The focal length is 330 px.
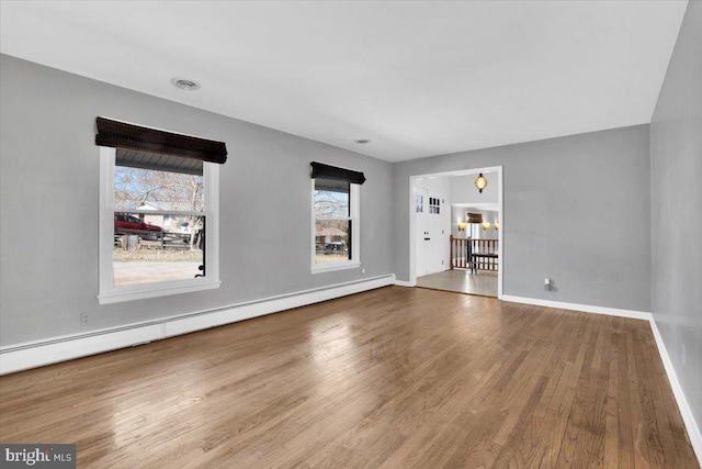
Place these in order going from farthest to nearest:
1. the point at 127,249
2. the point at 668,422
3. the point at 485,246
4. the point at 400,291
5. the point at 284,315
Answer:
1. the point at 485,246
2. the point at 400,291
3. the point at 284,315
4. the point at 127,249
5. the point at 668,422

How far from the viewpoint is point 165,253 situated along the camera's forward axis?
3770 millimetres

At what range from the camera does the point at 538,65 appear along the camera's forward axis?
2.89 meters

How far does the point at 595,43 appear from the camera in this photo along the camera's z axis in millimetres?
2541

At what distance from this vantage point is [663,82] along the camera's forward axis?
3152 mm

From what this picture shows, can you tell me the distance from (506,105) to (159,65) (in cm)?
362

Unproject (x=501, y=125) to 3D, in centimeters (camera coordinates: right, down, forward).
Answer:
(208, -149, 454)

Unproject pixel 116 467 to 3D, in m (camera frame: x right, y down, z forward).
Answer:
(-1.18, 1.18, 1.67)

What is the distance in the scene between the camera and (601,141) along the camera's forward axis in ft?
15.5

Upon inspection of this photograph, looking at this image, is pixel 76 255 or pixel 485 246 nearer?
pixel 76 255

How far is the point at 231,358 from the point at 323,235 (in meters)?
2.88

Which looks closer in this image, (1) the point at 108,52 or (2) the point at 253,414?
(2) the point at 253,414

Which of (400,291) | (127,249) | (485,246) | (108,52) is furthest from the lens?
(485,246)

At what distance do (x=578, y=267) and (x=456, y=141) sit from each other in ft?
8.66

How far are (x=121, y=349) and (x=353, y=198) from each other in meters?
4.21

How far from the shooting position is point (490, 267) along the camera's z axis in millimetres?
9188

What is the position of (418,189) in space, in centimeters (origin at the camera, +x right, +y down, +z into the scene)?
(165, -110, 809)

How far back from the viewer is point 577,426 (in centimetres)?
204

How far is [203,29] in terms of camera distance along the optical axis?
2.40 meters

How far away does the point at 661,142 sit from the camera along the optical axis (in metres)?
3.26

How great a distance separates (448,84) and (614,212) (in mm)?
3281

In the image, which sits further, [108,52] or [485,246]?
[485,246]

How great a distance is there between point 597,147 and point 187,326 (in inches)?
236
